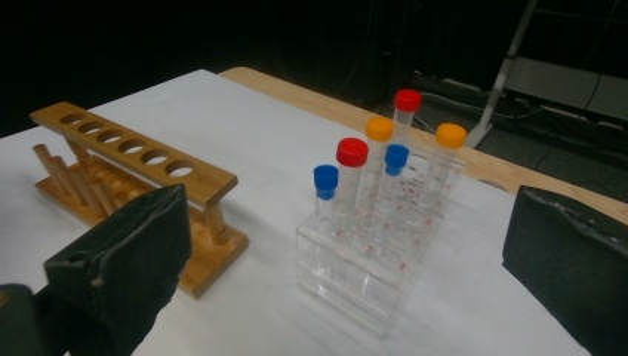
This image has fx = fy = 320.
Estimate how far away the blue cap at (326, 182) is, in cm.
20.7
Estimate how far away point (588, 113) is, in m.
1.716
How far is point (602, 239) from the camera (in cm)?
6.2
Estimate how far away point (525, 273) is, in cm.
8.0
